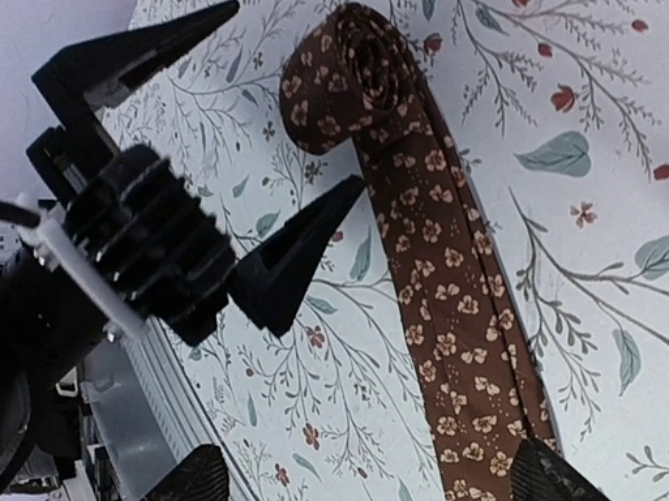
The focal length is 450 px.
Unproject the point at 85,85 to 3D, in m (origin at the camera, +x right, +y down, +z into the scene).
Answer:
(-0.090, -0.057, 0.134)

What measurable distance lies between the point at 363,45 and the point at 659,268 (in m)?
0.173

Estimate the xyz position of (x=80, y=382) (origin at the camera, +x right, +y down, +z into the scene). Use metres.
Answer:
(-0.561, 0.292, 0.844)

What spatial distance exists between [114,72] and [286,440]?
27.2 cm

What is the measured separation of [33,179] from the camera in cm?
70.3

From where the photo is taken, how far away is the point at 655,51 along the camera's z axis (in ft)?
0.428

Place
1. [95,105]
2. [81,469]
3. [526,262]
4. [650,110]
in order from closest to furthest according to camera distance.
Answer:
[650,110] → [95,105] → [526,262] → [81,469]

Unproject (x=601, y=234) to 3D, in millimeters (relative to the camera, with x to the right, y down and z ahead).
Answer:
(106, -6, 155)

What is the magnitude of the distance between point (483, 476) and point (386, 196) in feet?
0.493

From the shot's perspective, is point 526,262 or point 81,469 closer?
point 526,262

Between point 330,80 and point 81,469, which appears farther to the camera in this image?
point 81,469

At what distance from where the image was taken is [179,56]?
18.0cm

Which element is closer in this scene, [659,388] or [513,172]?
[659,388]

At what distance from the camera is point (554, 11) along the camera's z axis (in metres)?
0.159

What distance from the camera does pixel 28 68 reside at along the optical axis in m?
0.576

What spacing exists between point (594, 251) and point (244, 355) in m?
0.269

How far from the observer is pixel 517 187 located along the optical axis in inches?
7.14

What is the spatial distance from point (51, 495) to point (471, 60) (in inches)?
51.23

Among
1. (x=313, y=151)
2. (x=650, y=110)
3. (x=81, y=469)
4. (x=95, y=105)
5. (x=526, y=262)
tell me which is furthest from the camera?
(x=81, y=469)

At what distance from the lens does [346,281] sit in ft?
0.848

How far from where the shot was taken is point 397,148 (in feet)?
0.706

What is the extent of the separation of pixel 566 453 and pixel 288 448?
206mm

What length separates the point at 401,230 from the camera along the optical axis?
224 millimetres
